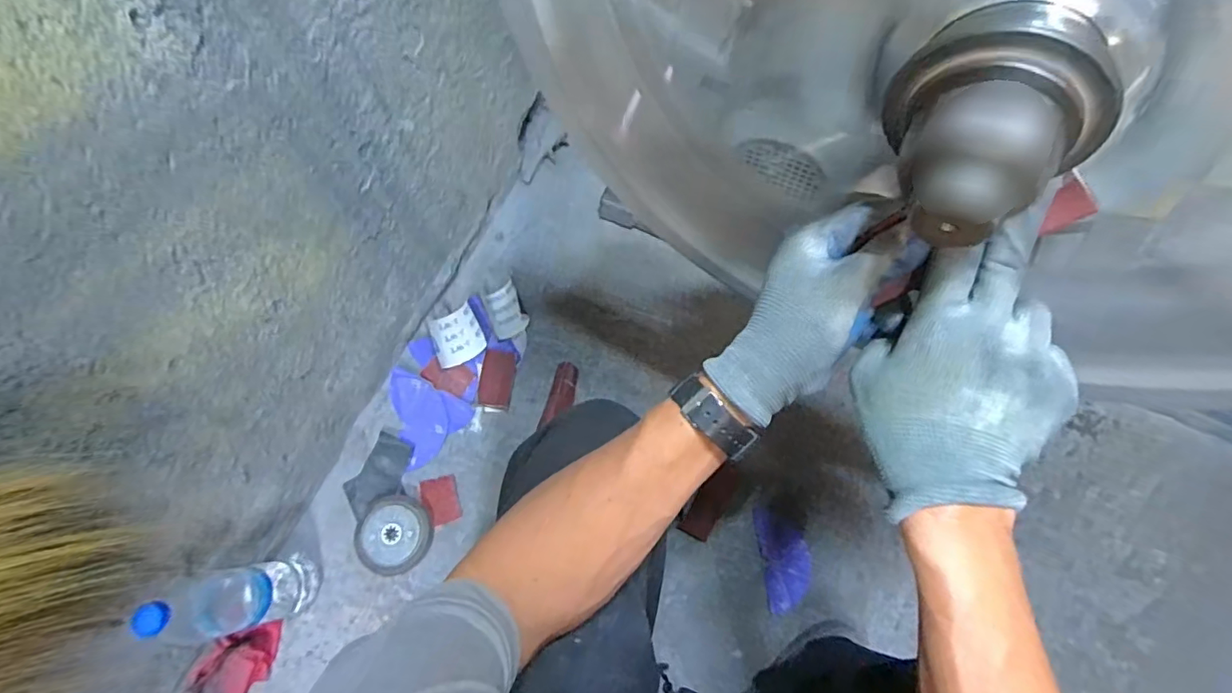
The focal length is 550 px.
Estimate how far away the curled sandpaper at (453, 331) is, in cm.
91.5
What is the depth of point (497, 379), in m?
0.915
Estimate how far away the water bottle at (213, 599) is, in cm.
69.2
